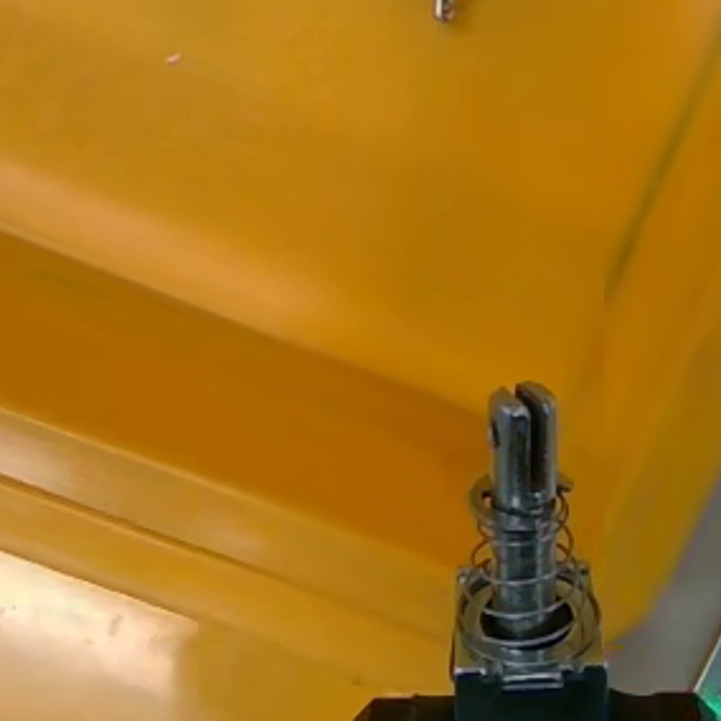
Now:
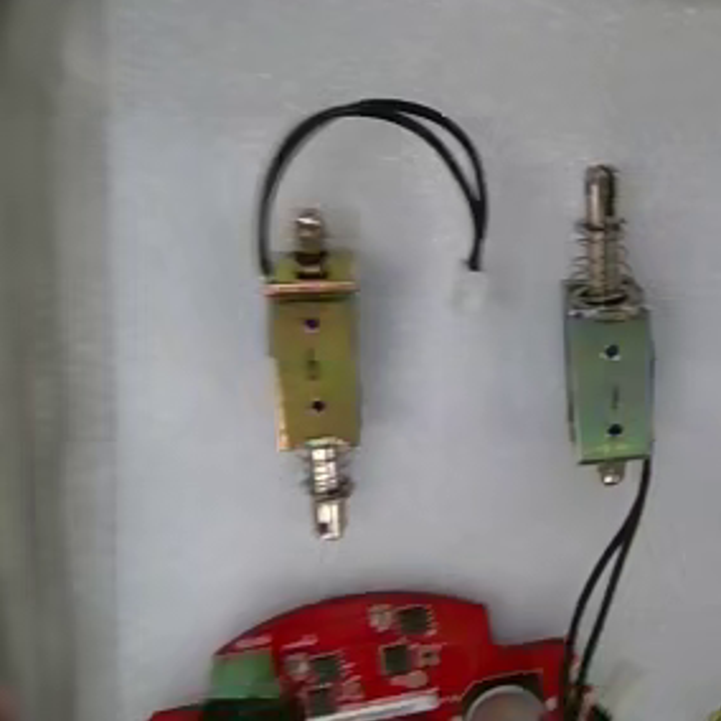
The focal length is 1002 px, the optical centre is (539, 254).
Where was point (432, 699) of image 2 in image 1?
out of view
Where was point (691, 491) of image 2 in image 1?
out of view
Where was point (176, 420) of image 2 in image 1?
out of view
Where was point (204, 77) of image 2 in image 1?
out of view
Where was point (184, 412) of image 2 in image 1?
out of view
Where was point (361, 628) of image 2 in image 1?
out of view
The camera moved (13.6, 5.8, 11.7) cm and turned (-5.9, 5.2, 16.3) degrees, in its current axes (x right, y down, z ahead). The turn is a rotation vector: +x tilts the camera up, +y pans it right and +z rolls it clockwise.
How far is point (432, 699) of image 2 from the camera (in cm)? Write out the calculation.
Same point in image 1: out of view, so can't triangulate
Depth: about 19.9 cm
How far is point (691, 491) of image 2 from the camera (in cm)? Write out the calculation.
Same point in image 1: out of view, so can't triangulate
Depth: about 19.9 cm
